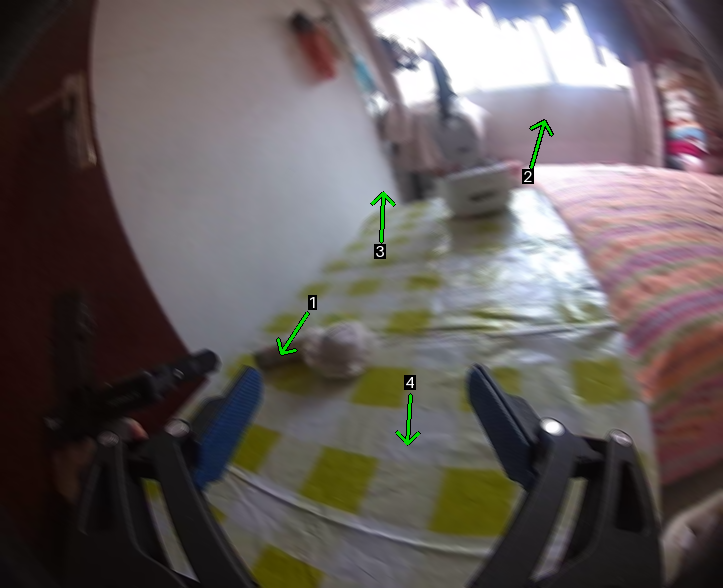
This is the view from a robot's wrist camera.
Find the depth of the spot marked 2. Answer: About 173.1 cm.
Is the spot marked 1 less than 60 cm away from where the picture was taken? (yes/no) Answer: Yes.
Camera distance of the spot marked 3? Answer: About 148.6 cm.
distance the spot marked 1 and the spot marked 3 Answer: About 133.1 cm.
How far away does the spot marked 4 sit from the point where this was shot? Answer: About 20.4 cm.
